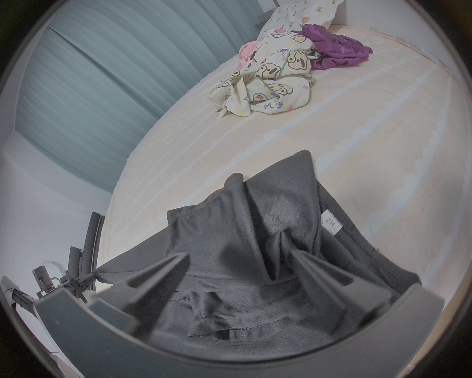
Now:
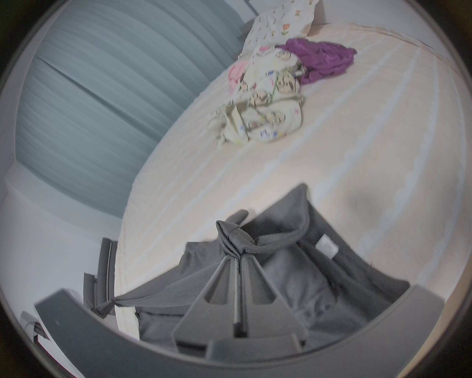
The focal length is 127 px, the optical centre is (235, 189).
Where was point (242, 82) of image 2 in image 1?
[252, 59]
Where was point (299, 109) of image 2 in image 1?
[307, 87]
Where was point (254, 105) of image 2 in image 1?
[262, 77]
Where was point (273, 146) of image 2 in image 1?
[277, 118]
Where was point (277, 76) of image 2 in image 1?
[290, 53]
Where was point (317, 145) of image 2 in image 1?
[323, 120]
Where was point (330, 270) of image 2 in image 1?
[332, 247]
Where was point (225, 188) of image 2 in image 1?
[219, 157]
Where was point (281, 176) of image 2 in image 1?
[282, 146]
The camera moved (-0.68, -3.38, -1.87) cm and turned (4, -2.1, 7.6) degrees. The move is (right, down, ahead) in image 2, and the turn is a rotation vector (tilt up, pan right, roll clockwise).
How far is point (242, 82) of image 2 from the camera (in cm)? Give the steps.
In image 1: (252, 59)
Lens distortion: too large to triangulate
Depth: about 26.9 cm
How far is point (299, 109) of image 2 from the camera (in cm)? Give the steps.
In image 1: (307, 87)
Lens distortion: too large to triangulate
Depth: about 17.7 cm
